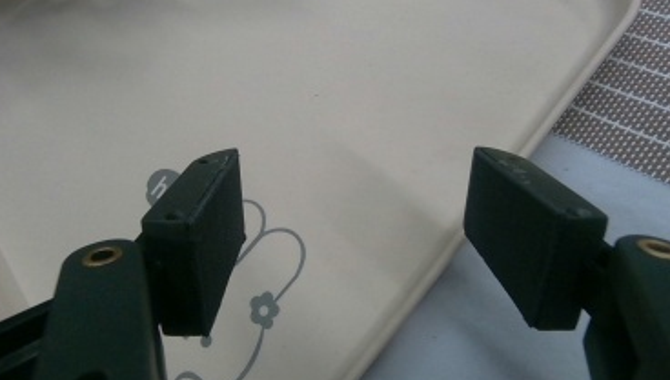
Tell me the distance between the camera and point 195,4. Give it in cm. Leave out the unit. 23
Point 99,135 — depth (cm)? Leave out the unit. 20
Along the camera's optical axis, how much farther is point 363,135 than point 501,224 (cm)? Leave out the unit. 7
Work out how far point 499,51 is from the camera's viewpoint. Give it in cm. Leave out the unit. 16
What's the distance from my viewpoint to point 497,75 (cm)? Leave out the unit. 15
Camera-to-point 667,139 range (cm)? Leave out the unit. 13
